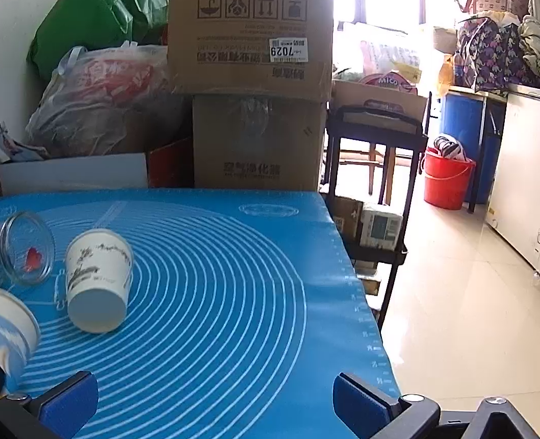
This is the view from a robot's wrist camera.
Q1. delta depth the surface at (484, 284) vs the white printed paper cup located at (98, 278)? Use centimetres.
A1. about 111 centimetres

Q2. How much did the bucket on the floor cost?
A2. I can't tell from the photo

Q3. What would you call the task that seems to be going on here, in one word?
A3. Manipulation

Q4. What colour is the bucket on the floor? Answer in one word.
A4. Red

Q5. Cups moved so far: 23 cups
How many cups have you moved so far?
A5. 23 cups

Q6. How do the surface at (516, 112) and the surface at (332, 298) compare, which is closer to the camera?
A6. the surface at (332, 298)

